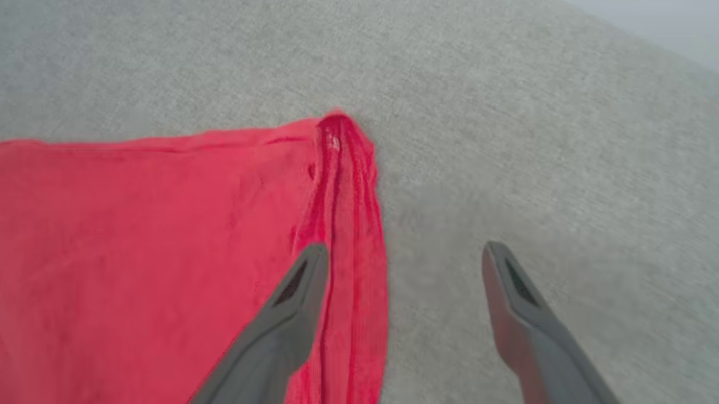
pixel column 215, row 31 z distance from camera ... 24 cm
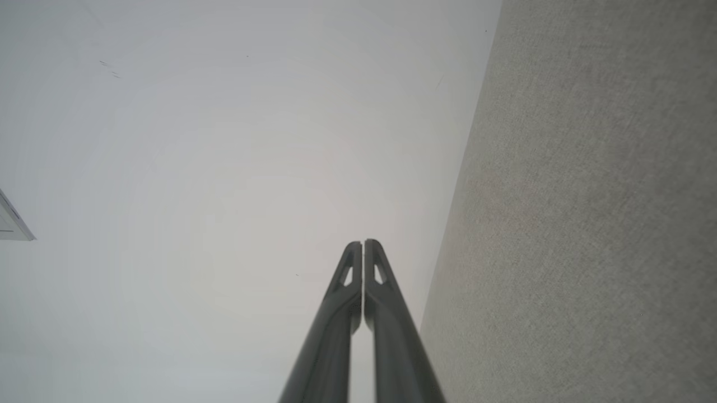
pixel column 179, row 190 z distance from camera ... 57 cm
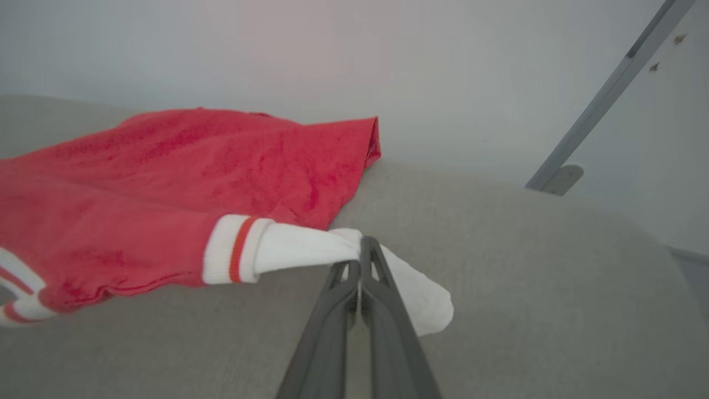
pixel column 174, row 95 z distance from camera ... 44 cm
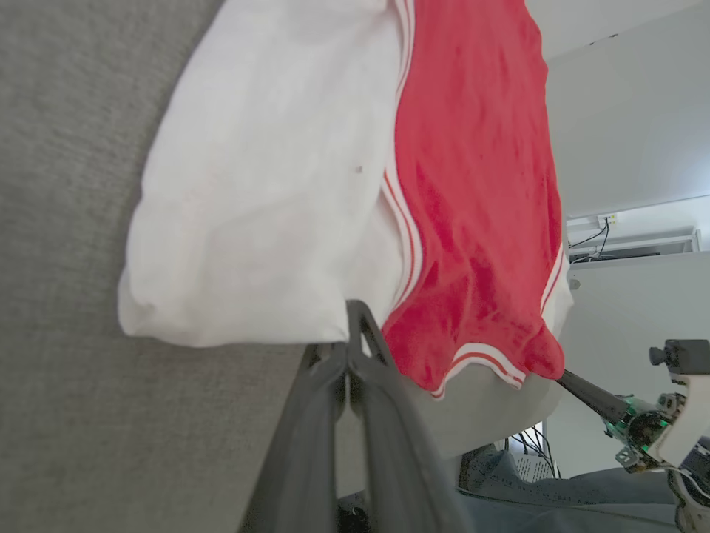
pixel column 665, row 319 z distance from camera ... 133 cm
